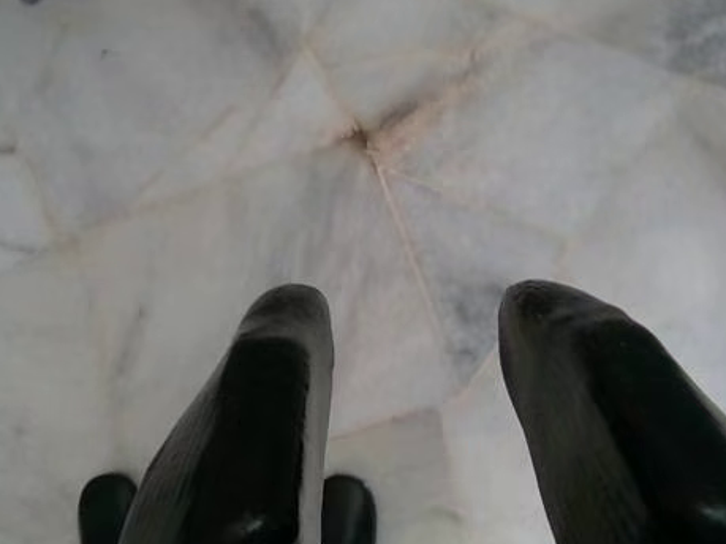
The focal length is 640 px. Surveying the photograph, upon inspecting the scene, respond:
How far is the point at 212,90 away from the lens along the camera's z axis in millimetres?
804

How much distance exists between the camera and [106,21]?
2.839 ft

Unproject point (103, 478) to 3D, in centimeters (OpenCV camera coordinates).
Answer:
(-27.9, 22.3, 68.2)

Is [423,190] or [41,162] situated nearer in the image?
[423,190]

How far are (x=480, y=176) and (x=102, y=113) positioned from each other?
0.49m

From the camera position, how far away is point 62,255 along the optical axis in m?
0.77

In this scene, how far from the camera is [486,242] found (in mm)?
704

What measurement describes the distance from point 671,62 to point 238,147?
50.8cm

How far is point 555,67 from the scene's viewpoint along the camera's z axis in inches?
29.41

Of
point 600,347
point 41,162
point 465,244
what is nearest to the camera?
point 600,347

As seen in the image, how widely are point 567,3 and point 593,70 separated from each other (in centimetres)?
9.3

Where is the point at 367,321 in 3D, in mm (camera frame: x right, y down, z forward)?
(5, 55, 699)

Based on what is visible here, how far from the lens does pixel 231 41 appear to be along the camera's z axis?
822 millimetres

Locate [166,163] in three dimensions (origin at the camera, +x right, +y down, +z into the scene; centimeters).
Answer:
(-24.1, -13.3, 78.4)

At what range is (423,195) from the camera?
726 mm

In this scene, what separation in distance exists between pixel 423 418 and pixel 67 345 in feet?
1.37

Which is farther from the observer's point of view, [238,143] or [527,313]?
[238,143]

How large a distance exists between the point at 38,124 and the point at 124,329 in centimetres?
32.3

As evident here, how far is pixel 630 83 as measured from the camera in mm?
733

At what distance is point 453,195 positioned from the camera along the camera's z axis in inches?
28.41

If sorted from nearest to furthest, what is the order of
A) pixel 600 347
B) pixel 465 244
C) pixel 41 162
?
1. pixel 600 347
2. pixel 465 244
3. pixel 41 162

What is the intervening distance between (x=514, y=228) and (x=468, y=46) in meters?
0.23

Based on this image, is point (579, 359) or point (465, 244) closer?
point (579, 359)
